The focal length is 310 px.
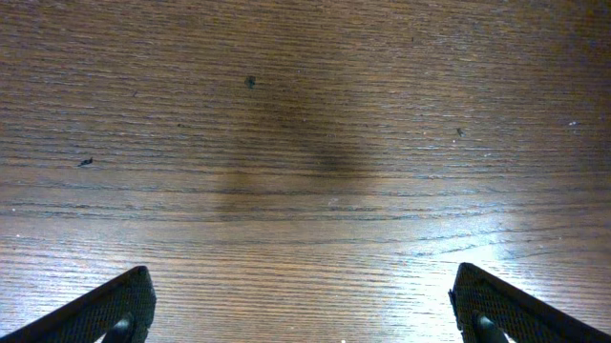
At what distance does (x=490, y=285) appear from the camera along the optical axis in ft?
0.255

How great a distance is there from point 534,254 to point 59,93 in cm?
20.1

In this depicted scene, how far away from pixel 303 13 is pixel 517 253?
133mm

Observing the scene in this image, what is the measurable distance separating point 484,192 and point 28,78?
0.584 ft

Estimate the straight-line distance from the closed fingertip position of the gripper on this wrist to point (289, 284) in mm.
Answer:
40

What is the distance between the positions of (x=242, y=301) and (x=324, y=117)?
0.085 meters

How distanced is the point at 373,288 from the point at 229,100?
9.8 cm

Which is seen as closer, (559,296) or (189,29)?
(189,29)

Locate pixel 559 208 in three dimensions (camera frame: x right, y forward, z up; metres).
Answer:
(0.108, 0.130, -0.015)

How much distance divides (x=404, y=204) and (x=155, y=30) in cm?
11.4

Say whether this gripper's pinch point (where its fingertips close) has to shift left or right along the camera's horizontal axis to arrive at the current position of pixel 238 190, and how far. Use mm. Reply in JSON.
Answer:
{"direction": "left", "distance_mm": 26}

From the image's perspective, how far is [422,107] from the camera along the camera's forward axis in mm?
118

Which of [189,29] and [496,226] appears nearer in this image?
[189,29]

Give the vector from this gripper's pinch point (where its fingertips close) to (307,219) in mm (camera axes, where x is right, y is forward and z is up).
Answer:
(1, 30, 15)

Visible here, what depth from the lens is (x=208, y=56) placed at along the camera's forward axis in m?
0.111

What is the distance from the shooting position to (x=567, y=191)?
0.129 m

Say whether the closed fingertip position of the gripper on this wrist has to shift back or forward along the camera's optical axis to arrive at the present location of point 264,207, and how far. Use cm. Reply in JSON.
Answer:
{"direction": "forward", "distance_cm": 2.8}

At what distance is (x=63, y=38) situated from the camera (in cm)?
10.7

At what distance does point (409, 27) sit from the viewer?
0.366 ft

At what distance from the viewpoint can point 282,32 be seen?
0.110 m

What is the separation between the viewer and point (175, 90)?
112mm

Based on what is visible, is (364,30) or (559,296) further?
(559,296)

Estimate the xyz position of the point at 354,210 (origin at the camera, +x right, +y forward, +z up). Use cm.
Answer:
(1.9, 12.6, -1.5)

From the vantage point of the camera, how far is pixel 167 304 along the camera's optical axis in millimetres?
131

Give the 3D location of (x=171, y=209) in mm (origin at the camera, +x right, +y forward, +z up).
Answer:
(-53, 122, -15)
